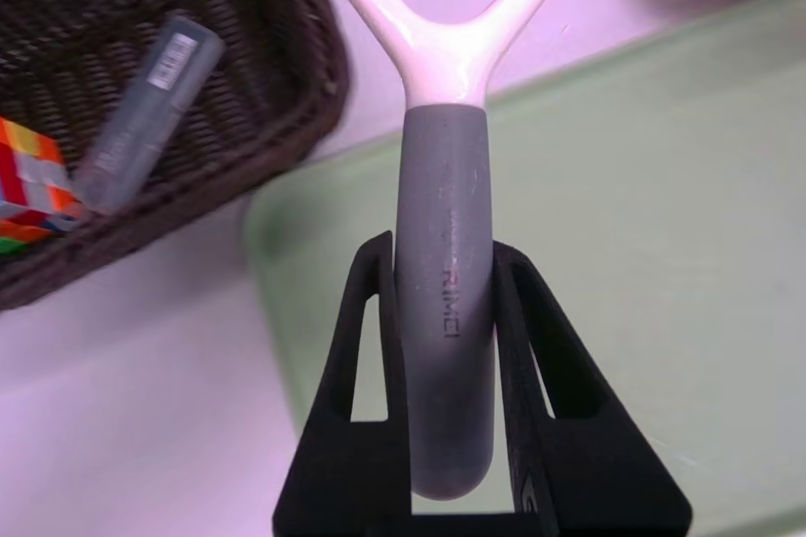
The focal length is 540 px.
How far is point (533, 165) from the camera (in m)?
0.31
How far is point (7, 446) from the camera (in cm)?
33.8
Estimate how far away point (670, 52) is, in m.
0.30
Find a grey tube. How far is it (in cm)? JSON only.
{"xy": [148, 113], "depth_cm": 31.2}
